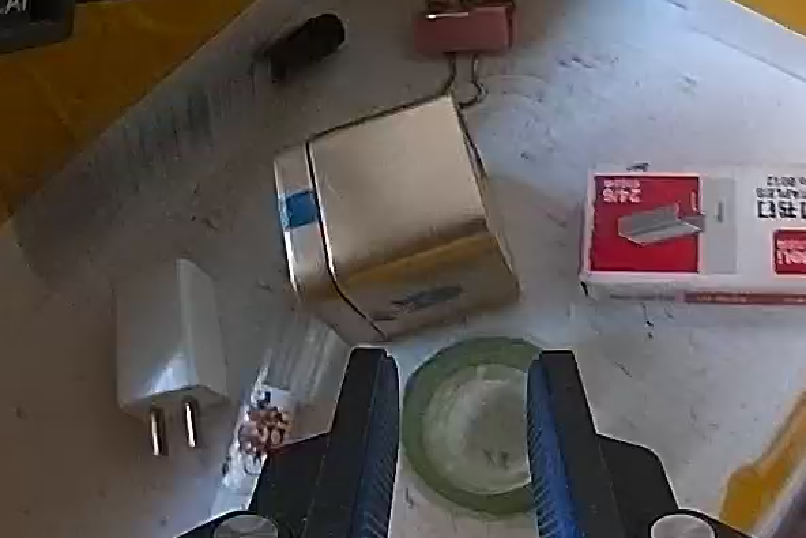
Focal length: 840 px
Measure the width of the gold box seen at (x=392, y=245) from the image. Use cm.
5.2 cm

depth from camera for the gold box seen at (x=392, y=245)
Use cm.
20.0 cm

